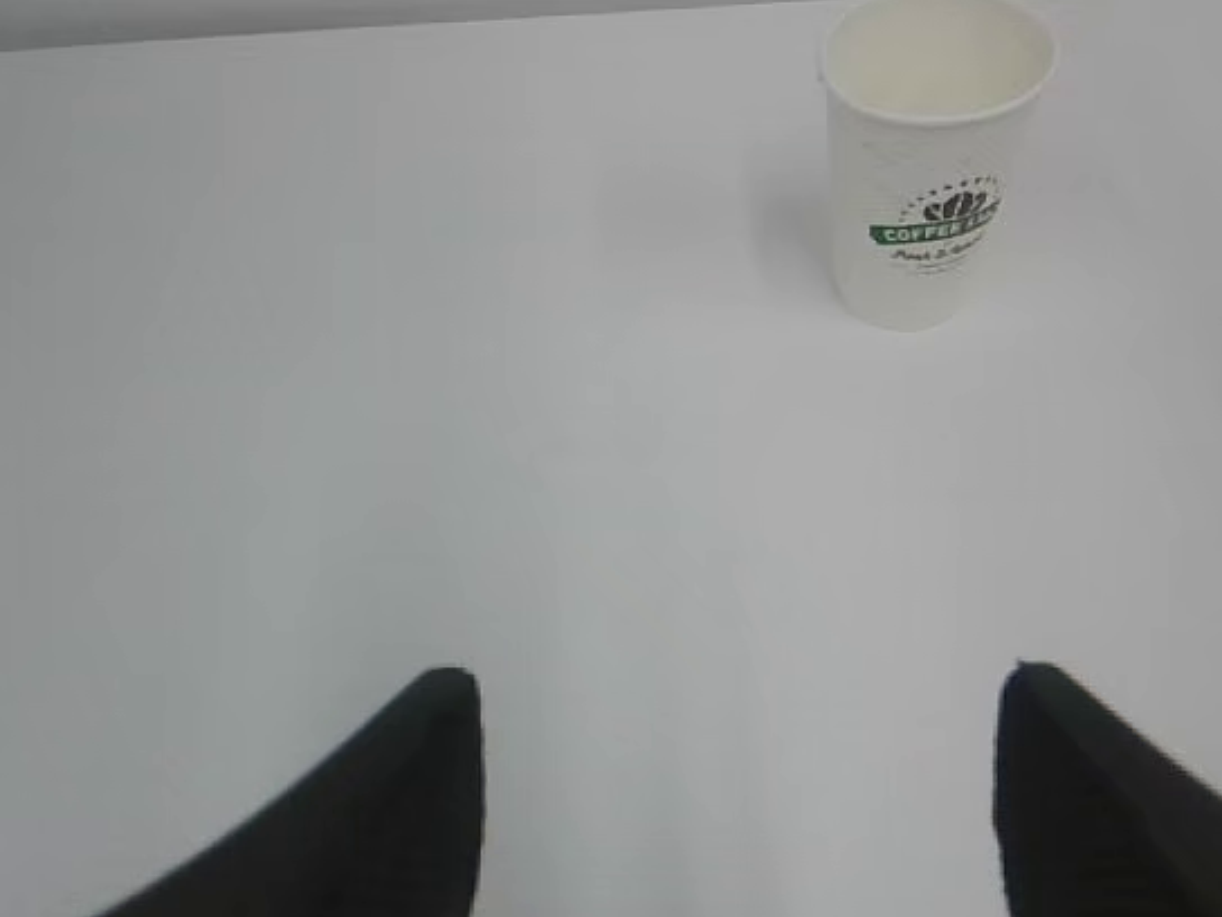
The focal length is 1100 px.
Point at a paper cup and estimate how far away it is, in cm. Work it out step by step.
Pixel: (935, 68)
Opposite edges: (829, 119), (1006, 183)
Size in pixels = √((1006 − 829)² + (183 − 119)²) = 188 px
Real size ≈ 7.2 cm
Depth = focal length × real size / size in pixels = 1100 × 7.2 / 188 = 42.1 cm
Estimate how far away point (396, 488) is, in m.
0.432
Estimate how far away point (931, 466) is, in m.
0.433
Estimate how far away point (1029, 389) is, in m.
0.456
